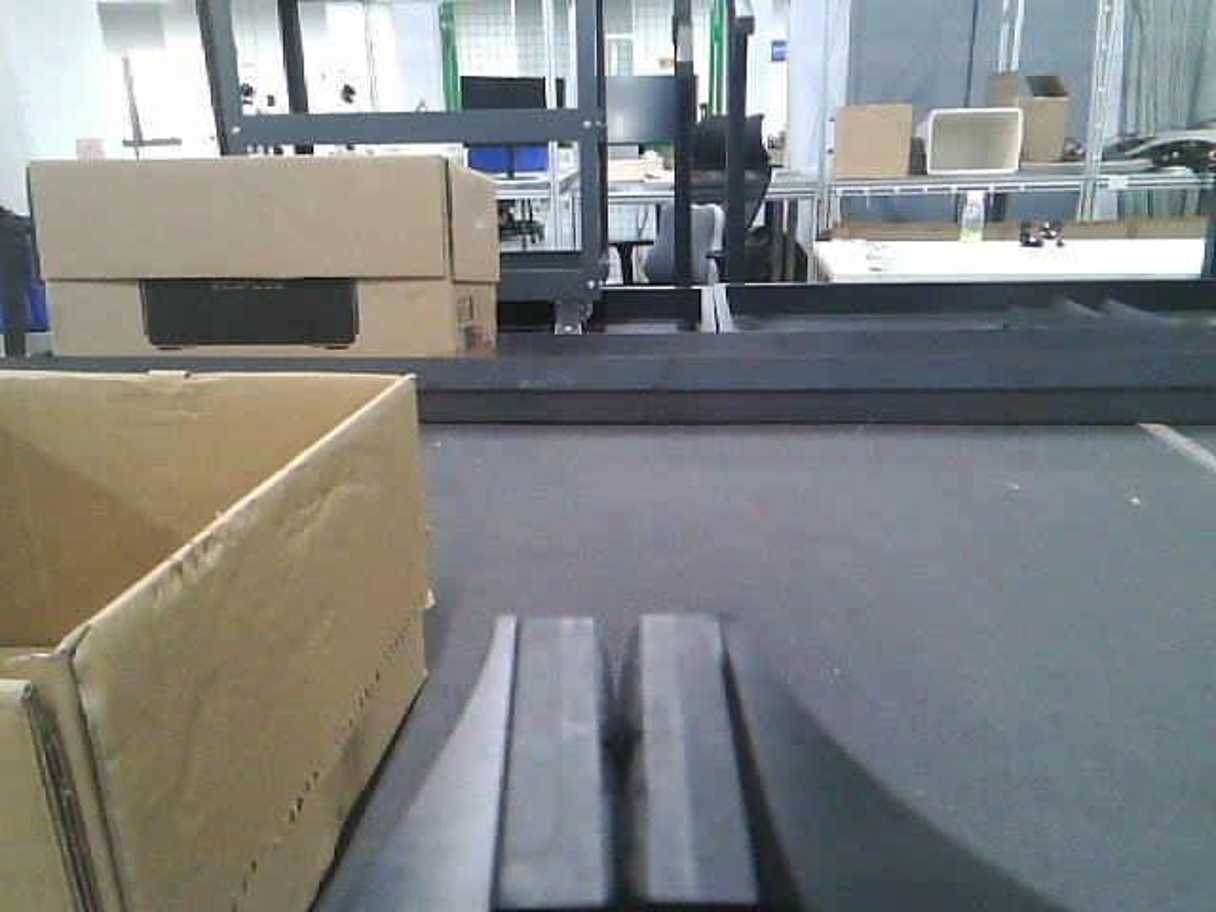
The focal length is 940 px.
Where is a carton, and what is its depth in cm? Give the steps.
Position in the image: (361, 255)
Endpoints: (264, 158), (264, 354)
Span in pixels = 354 − 158 = 196 px
Actual span ≈ 22.1 cm
Distance = focal length × actual span ÷ span in pixels = 940 × 22.1 ÷ 196 = 106.0 cm
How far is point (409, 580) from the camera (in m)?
0.537
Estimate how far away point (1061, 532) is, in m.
0.754
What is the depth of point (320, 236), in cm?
102.6
